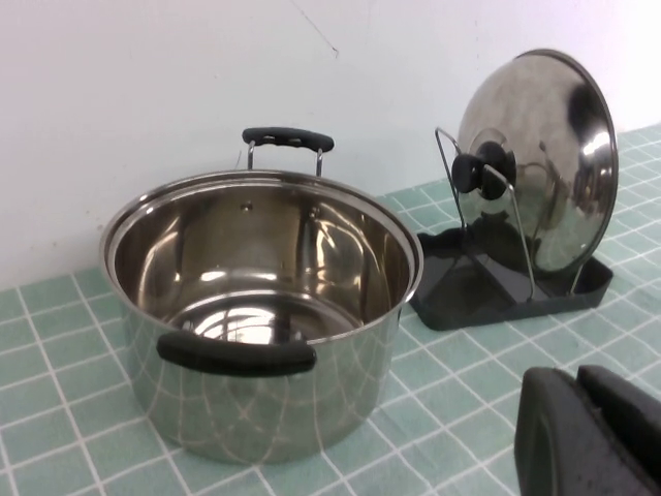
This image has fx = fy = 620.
Comparing pixel (423, 381) with pixel (304, 21), the object at greater depth is pixel (304, 21).
Comparing pixel (401, 473) with pixel (465, 302), the object at greater depth is pixel (465, 302).
Comparing the lid @ (537, 165) with pixel (445, 18), the object at greater depth is pixel (445, 18).
A straight line from the lid @ (537, 165) to pixel (401, 473) would be 284 mm long.
The distance of pixel (445, 18) from pixel (446, 423) is about 472 mm.
The camera is separated from pixel (431, 436) by 492 mm.
In camera coordinates, pixel (446, 423) has a depth of 504 mm.
